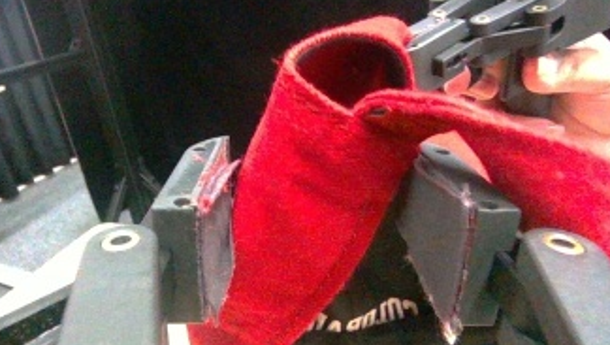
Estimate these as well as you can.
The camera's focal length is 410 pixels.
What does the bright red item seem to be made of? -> Soft fabric, perhaps felt or fleece
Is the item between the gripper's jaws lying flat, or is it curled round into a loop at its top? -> It is curled round into an open loop at its top.
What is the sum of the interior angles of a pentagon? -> 540 degrees
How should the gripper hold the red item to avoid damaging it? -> Pinch it gently, without yanking
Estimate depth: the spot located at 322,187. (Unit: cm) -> 12.0 cm
